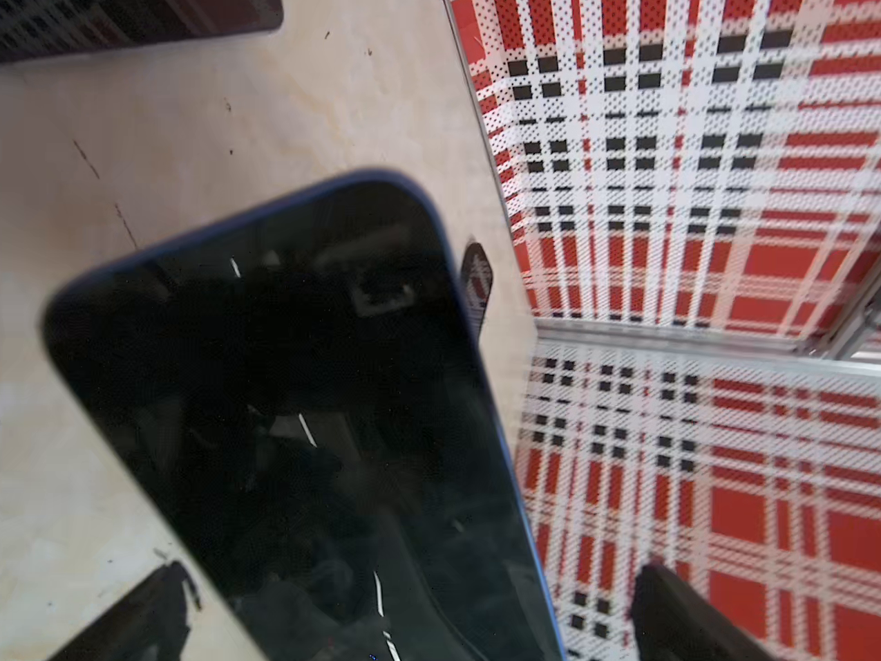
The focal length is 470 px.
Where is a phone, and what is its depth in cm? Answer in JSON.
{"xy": [264, 357], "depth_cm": 7.9}
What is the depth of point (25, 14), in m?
0.144
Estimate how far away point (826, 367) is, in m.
0.724
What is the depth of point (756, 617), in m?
0.631
